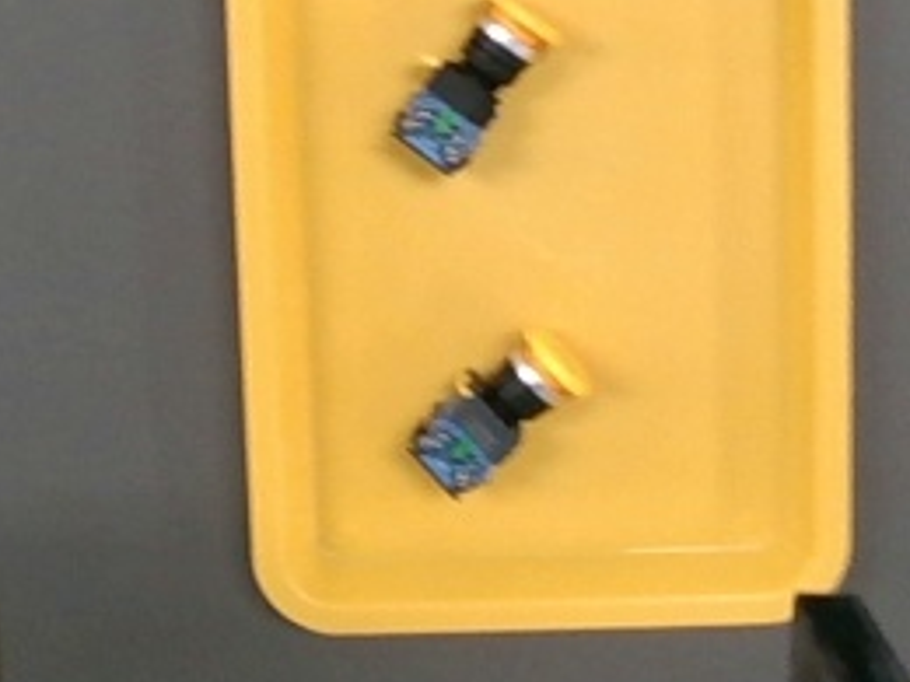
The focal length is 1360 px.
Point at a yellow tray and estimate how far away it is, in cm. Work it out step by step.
Position in the image: (652, 197)
Edge pixels: (241, 258), (850, 243)
Size in the image = √((850 − 241)² + (258 − 243)²) = 609 px
Real size ≈ 26.7 cm
Depth = focal length × real size ÷ size in the image = 1360 × 26.7 ÷ 609 = 59.6 cm
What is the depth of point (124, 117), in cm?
61.6
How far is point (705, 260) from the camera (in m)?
0.615
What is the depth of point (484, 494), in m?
0.626
